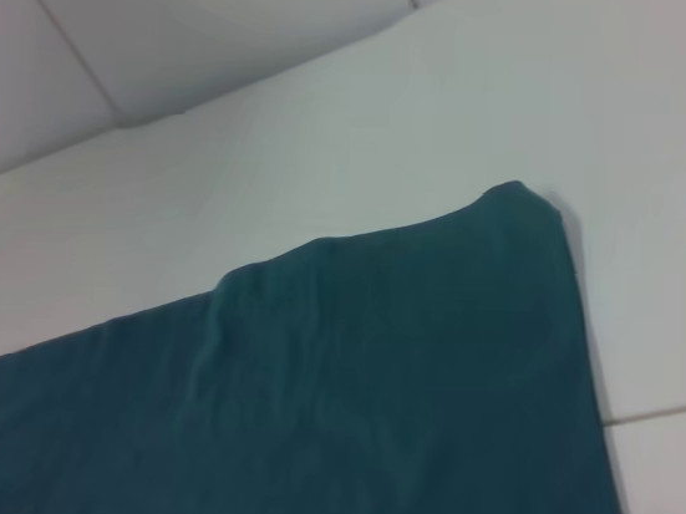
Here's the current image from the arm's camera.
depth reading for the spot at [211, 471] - 42 centimeters.
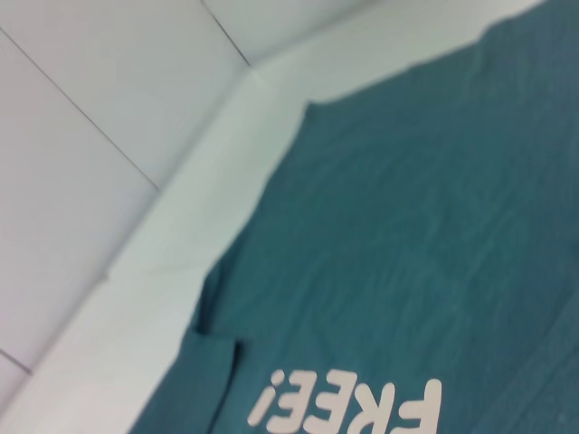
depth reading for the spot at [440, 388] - 37 centimeters.
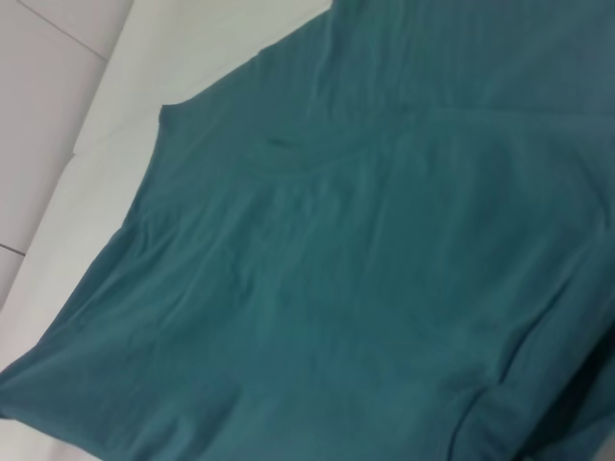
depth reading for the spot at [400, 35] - 44 centimeters.
